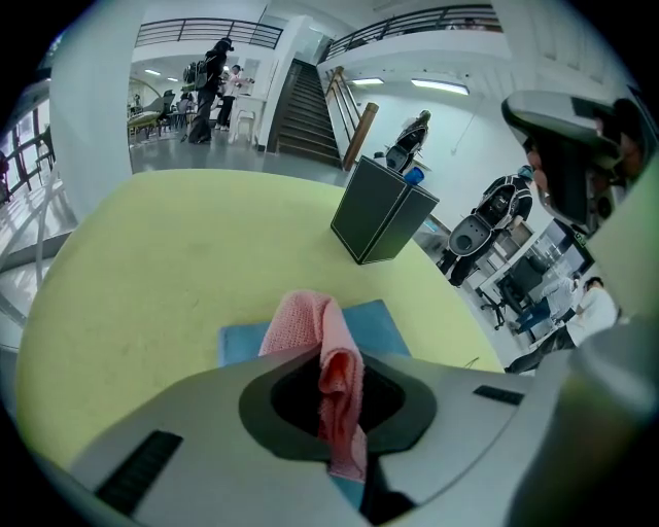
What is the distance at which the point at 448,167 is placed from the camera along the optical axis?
6.904 ft

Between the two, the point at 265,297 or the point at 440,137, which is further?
the point at 440,137

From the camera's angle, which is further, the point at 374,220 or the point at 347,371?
the point at 374,220

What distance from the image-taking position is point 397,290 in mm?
199

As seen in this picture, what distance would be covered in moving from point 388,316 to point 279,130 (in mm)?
2618

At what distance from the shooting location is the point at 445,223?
235.8 cm

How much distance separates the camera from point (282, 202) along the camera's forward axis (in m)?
0.24

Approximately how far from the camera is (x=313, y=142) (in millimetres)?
2294

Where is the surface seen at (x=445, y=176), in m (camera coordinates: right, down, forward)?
(2.028, -1.586, 2.192)

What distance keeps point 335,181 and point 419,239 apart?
1362 millimetres

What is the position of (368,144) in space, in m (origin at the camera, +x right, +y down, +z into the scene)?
(0.889, -2.953, 3.196)

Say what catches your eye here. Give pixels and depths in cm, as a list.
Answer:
- dark box (383, 211): 16.2 cm
- pink cloth (327, 360): 8.0 cm
- blue notebook (376, 327): 13.3 cm

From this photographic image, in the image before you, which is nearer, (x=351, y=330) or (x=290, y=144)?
(x=351, y=330)

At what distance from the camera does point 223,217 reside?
0.17 metres

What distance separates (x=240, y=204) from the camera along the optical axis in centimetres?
20.2

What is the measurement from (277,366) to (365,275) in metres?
0.15

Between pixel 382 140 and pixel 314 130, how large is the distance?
1.60m

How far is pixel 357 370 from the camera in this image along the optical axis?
7.6cm
